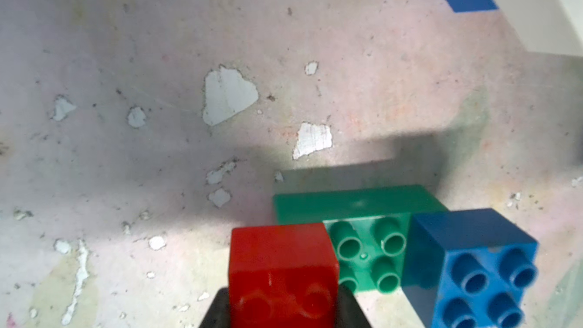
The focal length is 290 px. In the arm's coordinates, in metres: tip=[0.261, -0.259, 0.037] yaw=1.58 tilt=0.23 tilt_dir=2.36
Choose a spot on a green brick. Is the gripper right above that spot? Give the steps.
Green brick: at (367, 246)
Going straight down, the gripper lands at: (283, 290)
Error right in the picture ≈ 0.031 m
Error up in the picture ≈ 0.006 m
Picture right, in the arm's axes = (cos(yaw), sin(yaw)) = (cos(1.58), sin(1.58)) = (-0.009, 1.000)
Picture up, in the arm's axes = (-sin(yaw), cos(yaw)) = (-1.000, -0.009)
Move = error right * picture right + error up * picture up = 0.031 * (-0.009, 1.000) + 0.006 * (-1.000, -0.009) = (-0.006, 0.031) m
Goal = tip + move = (0.261, -0.259) + (-0.006, 0.031) = (0.255, -0.228) m
Distance to move = sqrt((-0.006)^2 + 0.031^2) = 0.032 m
Lined up (within 0.02 m)? 0.032 >= 0.02, so no
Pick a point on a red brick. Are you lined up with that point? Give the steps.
Red brick: at (281, 261)
Going straight down, the gripper lands at: (283, 290)
Error right in the picture ≈ -0.002 m
Error up in the picture ≈ 0.018 m
Picture right, in the arm's axes = (cos(yaw), sin(yaw)) = (cos(1.58), sin(1.58)) = (-0.009, 1.000)
Picture up, in the arm's axes = (-sin(yaw), cos(yaw)) = (-1.000, -0.009)
Move = error right * picture right + error up * picture up = -0.002 * (-0.009, 1.000) + 0.018 * (-1.000, -0.009) = (-0.018, -0.002) m
Goal = tip + move = (0.261, -0.259) + (-0.018, -0.002) = (0.243, -0.261) m
Distance to move = sqrt((-0.018)^2 + (-0.002)^2) = 0.018 m
Lined up (within 0.02 m)? 0.018 < 0.02, so yes
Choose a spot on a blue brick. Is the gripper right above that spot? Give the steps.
Blue brick: at (471, 269)
Going straight down, the gripper lands at: (283, 290)
Error right in the picture ≈ 0.053 m
Error up in the picture ≈ 0.013 m
Picture right, in the arm's axes = (cos(yaw), sin(yaw)) = (cos(1.58), sin(1.58)) = (-0.009, 1.000)
Picture up, in the arm's axes = (-sin(yaw), cos(yaw)) = (-1.000, -0.009)
Move = error right * picture right + error up * picture up = 0.053 * (-0.009, 1.000) + 0.013 * (-1.000, -0.009) = (-0.013, 0.053) m
Goal = tip + move = (0.261, -0.259) + (-0.013, 0.053) = (0.248, -0.206) m
Distance to move = sqrt((-0.013)^2 + 0.053^2) = 0.055 m
Lined up (within 0.02 m)? 0.055 >= 0.02, so no
